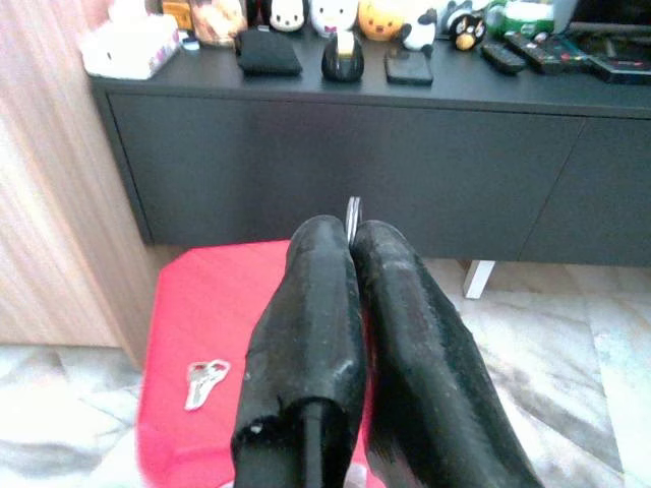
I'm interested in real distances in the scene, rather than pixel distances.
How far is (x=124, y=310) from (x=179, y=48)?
516mm

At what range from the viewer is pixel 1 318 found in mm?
787

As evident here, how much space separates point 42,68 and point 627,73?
95.2 centimetres

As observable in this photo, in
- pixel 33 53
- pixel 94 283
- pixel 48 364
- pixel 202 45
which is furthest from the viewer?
pixel 48 364

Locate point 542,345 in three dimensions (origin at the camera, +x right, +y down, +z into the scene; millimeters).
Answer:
(530, 265, 1001)

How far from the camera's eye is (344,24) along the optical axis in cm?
87.1

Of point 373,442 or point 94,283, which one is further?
point 94,283

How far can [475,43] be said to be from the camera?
862 mm

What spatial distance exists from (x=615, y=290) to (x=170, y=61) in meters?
1.254

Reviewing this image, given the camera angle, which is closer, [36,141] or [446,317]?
[446,317]

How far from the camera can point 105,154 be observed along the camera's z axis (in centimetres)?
71.1

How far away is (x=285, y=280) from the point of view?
0.227 ft

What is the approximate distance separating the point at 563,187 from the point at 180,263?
0.685 m

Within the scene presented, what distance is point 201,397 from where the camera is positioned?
391mm

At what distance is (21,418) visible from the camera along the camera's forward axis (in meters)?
0.829

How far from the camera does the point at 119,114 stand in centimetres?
68.1

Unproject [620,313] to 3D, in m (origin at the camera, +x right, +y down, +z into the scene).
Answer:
(0.781, 0.204, 1.083)

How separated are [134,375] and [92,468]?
18.9 centimetres

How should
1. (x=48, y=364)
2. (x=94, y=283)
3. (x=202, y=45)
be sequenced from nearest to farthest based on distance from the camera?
1. (x=94, y=283)
2. (x=202, y=45)
3. (x=48, y=364)

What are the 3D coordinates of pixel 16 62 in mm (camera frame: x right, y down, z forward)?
(-384, -216, 511)

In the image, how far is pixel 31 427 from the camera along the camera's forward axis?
818mm

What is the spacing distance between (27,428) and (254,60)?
83.7 cm

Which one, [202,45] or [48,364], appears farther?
[48,364]
